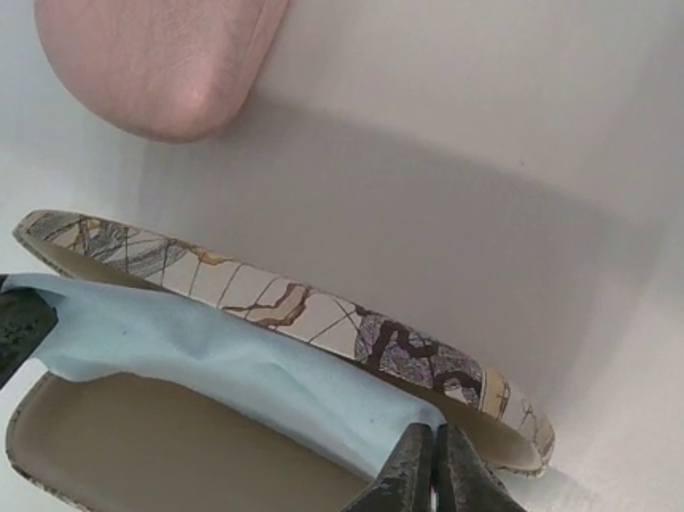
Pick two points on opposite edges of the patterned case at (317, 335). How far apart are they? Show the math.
Real size ~ 14.8 cm
Edges: (36, 211), (554, 441)
Size in pixels = sqrt((554 - 36)**2 + (441 - 211)**2) = 567 px
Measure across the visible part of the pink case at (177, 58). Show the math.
Real size ~ 5.9 cm
Edges: (48, 58), (263, 58)
Size in pixels = 263 - 48 = 215 px
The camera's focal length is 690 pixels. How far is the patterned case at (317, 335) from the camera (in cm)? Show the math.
Depth = focal length * real size / size in pixels = 690 * 14.8 / 567 = 18.0 cm
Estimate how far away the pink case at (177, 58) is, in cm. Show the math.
Depth = focal length * real size / size in pixels = 690 * 5.9 / 215 = 18.9 cm
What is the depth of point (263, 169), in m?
0.209
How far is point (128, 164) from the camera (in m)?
0.227
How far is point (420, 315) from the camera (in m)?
0.202
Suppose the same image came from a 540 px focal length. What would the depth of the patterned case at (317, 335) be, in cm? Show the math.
Depth = focal length * real size / size in pixels = 540 * 14.8 / 567 = 14.1 cm
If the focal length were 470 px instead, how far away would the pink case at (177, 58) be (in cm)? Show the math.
Depth = focal length * real size / size in pixels = 470 * 5.9 / 215 = 12.9 cm
